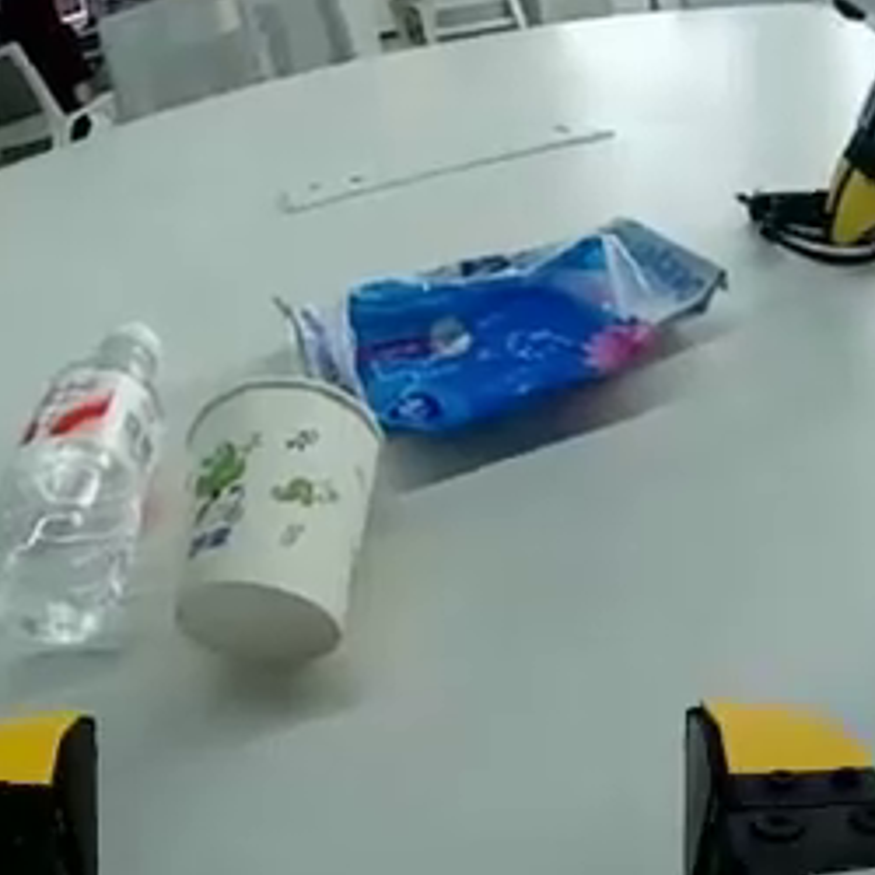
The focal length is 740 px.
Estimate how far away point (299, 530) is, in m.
0.200
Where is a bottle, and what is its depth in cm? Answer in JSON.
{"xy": [68, 505], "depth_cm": 23.8}
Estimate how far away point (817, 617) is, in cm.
18.1
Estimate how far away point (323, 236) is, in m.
0.459
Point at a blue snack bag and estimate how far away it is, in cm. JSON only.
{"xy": [463, 341], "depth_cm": 29.0}
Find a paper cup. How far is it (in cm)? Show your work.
Pixel: (285, 453)
Endpoints: (267, 661), (290, 378)
Apparent size = √((290 − 267)² + (661 − 378)²) = 284 px
Physical size ≈ 8.6 cm
Distance from the camera = focal length × physical size / apparent size = 740 × 8.6 / 284 = 22.4 cm
